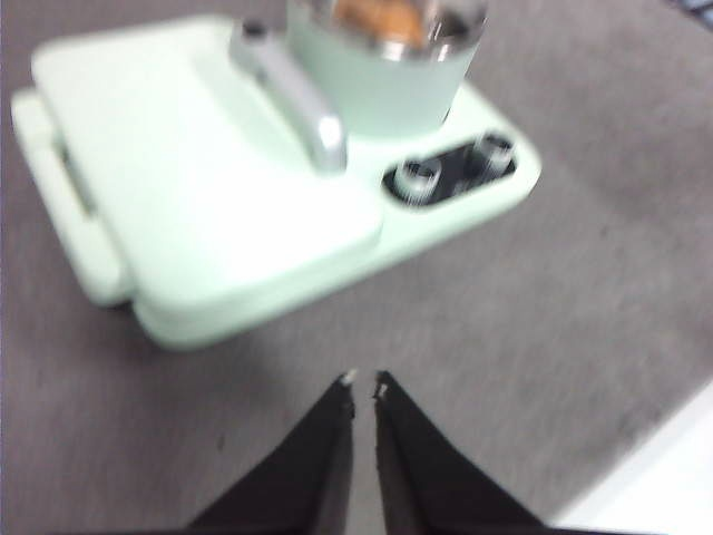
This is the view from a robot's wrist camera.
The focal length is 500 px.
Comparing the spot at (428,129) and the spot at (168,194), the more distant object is the spot at (428,129).
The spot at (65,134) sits 334 mm from the camera.
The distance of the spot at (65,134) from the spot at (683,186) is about 585 mm.
